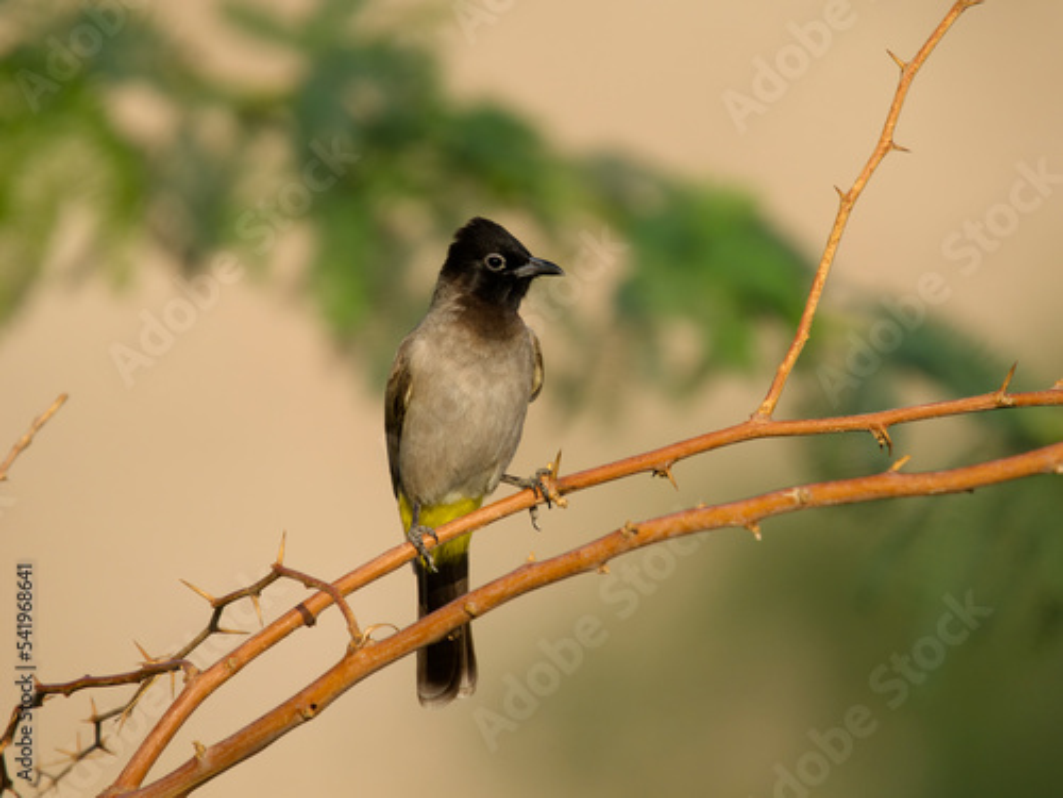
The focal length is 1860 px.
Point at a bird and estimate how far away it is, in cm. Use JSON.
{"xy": [462, 422], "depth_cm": 68.0}
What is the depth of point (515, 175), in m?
0.556
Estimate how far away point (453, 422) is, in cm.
68.2
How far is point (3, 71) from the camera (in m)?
0.534
